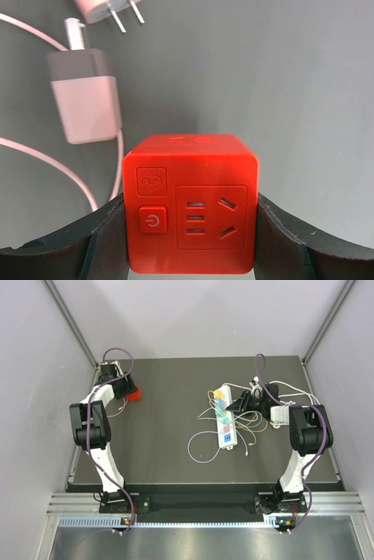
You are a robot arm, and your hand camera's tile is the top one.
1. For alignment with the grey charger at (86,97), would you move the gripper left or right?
Left.
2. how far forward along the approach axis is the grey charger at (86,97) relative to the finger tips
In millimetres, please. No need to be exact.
24 mm.
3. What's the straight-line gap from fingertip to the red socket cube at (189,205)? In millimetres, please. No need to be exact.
37 mm.
